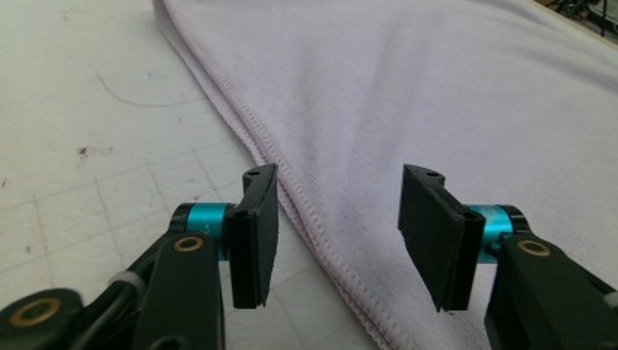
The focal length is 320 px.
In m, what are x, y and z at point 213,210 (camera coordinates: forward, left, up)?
(0.079, 0.024, -0.009)

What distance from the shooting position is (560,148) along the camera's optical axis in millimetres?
204

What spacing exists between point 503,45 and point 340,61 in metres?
0.18

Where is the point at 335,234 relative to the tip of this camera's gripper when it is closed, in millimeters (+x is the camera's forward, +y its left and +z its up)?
(17, -1, -17)

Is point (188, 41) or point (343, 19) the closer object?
point (188, 41)

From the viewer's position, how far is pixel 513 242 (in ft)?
0.23

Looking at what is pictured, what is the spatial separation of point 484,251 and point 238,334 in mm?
77

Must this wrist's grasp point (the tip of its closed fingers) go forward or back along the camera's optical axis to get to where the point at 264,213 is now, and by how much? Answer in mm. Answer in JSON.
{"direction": "back", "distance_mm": 36}

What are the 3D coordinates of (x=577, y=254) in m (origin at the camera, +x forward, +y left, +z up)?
(0.147, -0.126, -0.037)

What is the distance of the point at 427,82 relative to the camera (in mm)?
222

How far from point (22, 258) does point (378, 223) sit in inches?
5.07

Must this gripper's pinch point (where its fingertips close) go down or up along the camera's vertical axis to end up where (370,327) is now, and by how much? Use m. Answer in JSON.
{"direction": "down", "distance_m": 0.046}

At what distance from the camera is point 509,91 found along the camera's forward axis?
23.8 centimetres

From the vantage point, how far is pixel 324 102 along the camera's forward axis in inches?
7.26

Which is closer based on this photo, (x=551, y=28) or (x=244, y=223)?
(x=244, y=223)

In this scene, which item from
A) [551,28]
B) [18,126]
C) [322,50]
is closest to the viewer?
[18,126]

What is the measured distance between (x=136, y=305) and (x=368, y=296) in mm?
78

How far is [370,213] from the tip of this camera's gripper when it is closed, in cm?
3.4

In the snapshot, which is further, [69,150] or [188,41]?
[188,41]

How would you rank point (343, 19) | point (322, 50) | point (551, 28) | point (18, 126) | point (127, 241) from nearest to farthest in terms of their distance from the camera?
point (127, 241), point (18, 126), point (322, 50), point (343, 19), point (551, 28)

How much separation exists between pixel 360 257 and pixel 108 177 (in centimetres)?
10.6

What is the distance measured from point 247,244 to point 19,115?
0.14 meters

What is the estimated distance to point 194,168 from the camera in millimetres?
137

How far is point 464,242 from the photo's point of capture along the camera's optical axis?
0.229 feet

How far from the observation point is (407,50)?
246 mm

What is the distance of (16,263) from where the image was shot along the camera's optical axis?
0.10 metres

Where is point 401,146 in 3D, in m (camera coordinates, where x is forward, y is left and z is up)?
(0.173, -0.050, 0.016)
